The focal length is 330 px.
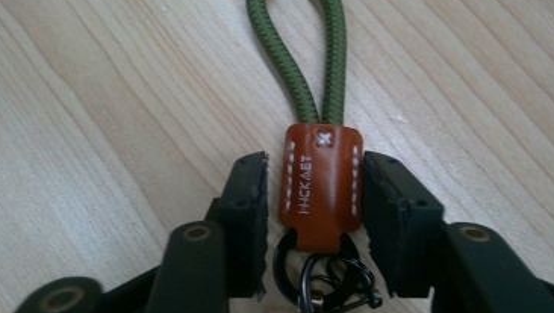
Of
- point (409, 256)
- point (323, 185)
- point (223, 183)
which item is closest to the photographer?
point (409, 256)

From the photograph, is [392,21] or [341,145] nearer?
[341,145]

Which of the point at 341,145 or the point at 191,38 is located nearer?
the point at 341,145

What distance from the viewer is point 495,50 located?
0.377 feet

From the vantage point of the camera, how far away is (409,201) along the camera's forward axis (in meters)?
0.068

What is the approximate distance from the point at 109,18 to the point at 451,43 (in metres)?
0.125

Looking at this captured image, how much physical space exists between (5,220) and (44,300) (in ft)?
0.270

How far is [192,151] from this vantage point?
0.379 feet

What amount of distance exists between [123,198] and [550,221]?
0.476 feet

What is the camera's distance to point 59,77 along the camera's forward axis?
0.399 ft

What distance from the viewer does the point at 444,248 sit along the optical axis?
0.214 ft

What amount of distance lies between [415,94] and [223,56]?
7.0cm

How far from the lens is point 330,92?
4.28 inches

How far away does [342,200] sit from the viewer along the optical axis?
0.085m

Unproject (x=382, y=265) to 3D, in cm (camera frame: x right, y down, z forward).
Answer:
(2.6, 2.7, 7.9)

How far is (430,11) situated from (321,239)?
0.091m

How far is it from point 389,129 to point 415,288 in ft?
0.186

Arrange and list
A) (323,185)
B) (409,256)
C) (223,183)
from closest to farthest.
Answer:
(409,256) → (323,185) → (223,183)

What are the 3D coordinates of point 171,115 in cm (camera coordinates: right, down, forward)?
(-3.7, -1.4, 11.8)

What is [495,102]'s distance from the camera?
11.3 centimetres

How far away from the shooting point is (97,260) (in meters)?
0.112

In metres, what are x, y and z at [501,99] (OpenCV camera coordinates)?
(0.079, -0.020, 0.113)

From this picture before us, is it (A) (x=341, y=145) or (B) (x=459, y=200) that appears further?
(B) (x=459, y=200)
